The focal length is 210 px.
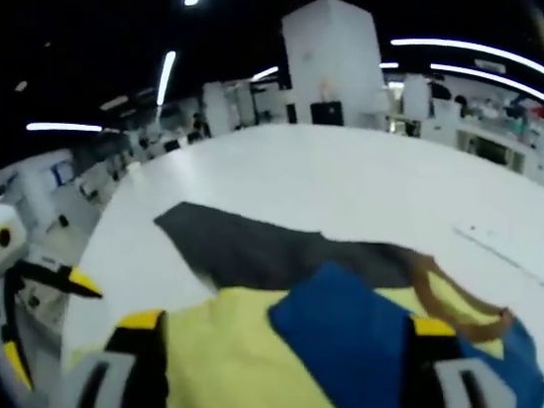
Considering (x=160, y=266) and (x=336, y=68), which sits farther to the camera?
(x=336, y=68)

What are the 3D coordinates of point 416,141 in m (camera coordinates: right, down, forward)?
(0.603, -0.280, 0.698)

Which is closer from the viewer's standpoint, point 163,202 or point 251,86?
point 163,202

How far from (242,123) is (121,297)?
5759mm

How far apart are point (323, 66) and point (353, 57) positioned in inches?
16.71

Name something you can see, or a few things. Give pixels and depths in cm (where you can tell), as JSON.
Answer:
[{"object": "brown collar", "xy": [446, 295], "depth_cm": 13.3}, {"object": "thin strip", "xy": [505, 255]}]

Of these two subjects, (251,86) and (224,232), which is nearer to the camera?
(224,232)

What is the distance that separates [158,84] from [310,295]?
18.846 feet

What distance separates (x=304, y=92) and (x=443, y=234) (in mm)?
2950

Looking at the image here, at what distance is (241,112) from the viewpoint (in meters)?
5.35

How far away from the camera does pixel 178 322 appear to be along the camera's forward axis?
17.3cm

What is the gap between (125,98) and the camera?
3.84 meters

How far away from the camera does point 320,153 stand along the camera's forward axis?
624 mm

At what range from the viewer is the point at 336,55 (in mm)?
2007

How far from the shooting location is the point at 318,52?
2173 millimetres

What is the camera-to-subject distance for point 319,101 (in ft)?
8.24

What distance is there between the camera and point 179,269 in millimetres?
250

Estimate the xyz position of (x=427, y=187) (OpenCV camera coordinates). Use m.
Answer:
(0.316, -0.040, 0.340)
